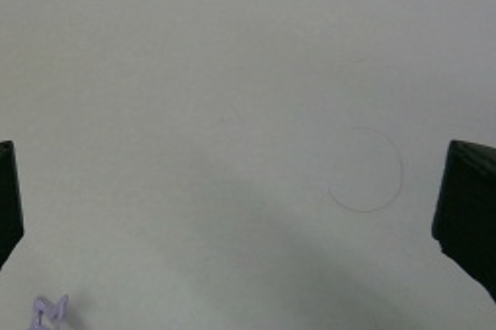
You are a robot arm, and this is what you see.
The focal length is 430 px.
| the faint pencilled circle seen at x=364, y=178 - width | 3 cm |
